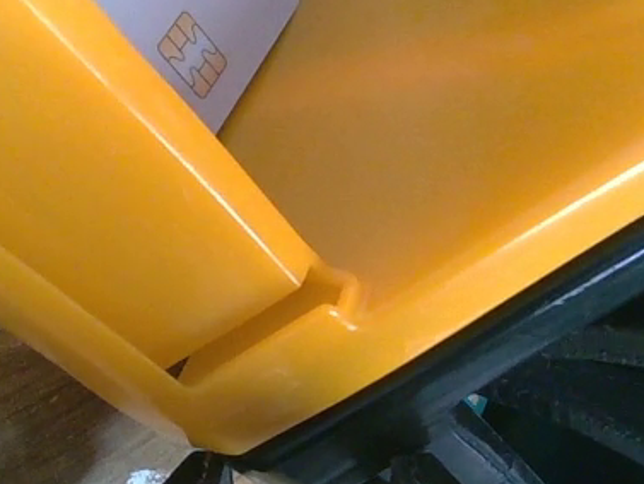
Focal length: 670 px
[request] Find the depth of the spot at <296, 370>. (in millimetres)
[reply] about 72 mm
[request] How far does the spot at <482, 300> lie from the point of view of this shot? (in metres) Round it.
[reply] about 0.07 m
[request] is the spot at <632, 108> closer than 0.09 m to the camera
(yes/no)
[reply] yes
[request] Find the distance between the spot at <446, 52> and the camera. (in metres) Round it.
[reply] about 0.09 m
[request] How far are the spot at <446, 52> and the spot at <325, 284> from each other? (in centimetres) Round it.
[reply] about 4 cm
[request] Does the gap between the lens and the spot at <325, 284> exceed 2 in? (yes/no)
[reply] yes
